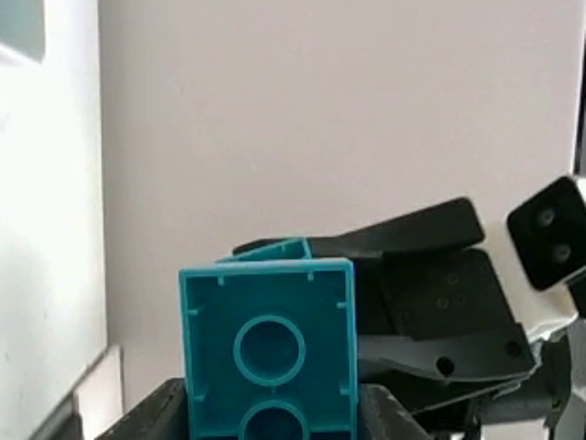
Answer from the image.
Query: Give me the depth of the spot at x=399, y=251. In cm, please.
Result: 30.3 cm
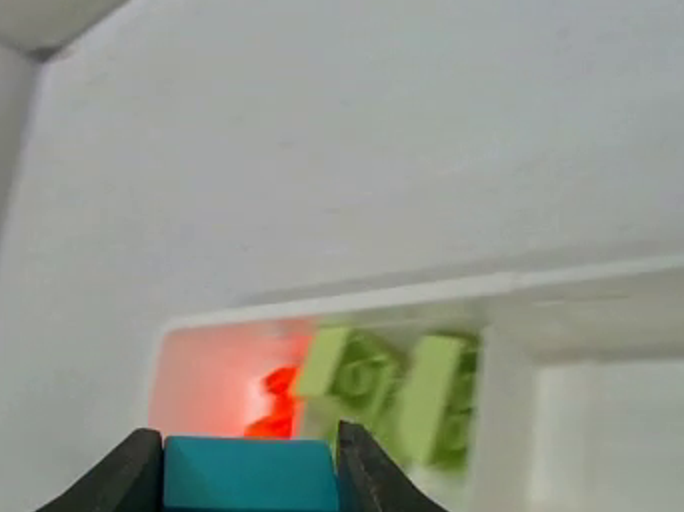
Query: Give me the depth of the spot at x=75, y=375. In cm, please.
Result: 55.9 cm
